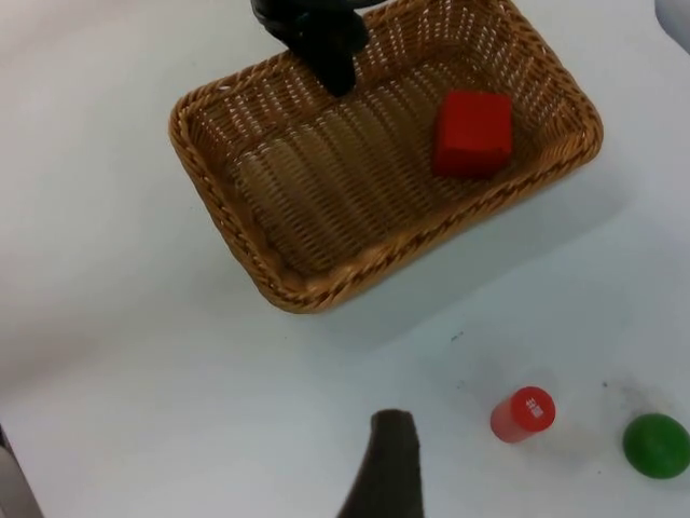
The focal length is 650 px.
- Checking: how far is the basket at <217, 183> from the cylinder at <523, 412>?
- 26.2cm
- Order the cylinder at <523, 412> and the cube at <473, 132> by distance to the camera: which is closest?
- the cylinder
- Need depth of the basket at <217, 183> from the camera.
- 47.2cm
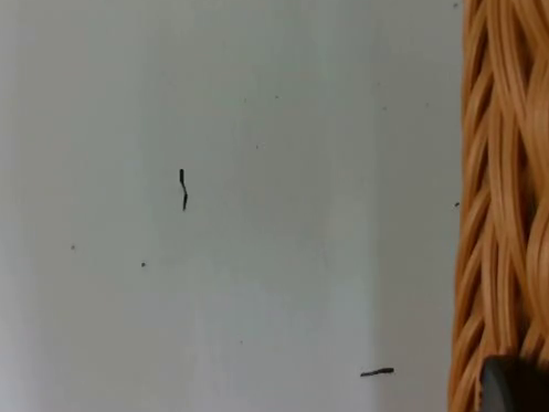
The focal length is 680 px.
- Checking: how far is pixel <388, 340> from the short dark curved fleck at <186, 194>?
- 9.7cm
- Need depth of the short dark curved fleck at <186, 194> from the camera.
- 22.5cm
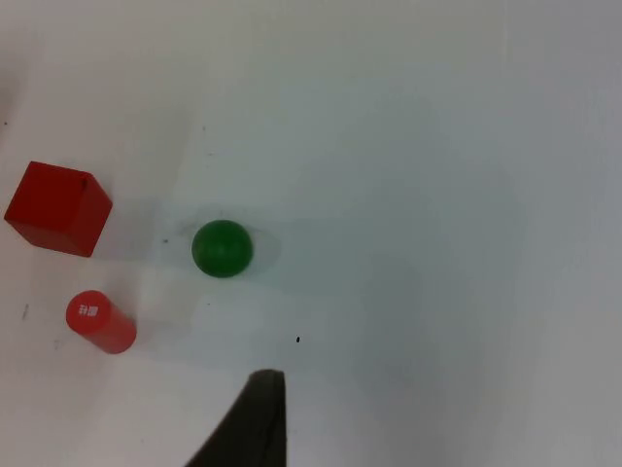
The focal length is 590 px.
- Checking: how far is the cylinder at <100, 321> from the cube at <59, 207>?
- 9.8cm
- Need depth of the ball at <224, 248> from the camera.
- 42.0cm
